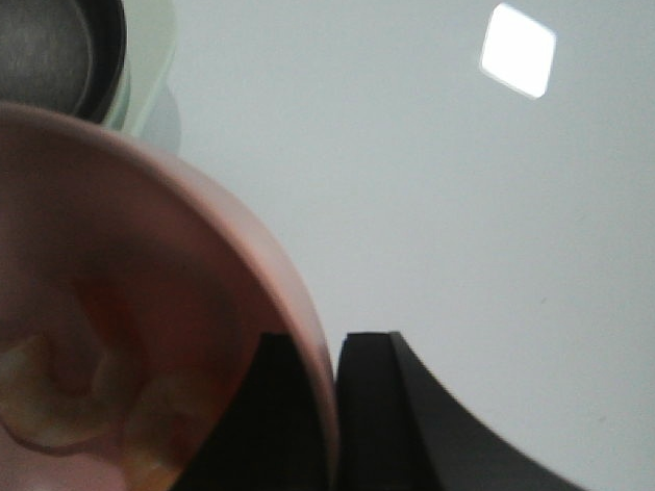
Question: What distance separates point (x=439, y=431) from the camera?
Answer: It's about 7.6 centimetres away.

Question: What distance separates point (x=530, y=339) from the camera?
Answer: It's about 41.2 centimetres away.

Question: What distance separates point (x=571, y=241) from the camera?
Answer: It's about 45.1 centimetres away.

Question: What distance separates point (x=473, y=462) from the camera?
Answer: It's about 6.9 centimetres away.

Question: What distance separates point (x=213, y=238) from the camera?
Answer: It's about 14.3 centimetres away.

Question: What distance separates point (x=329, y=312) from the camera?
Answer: It's about 35.5 centimetres away.

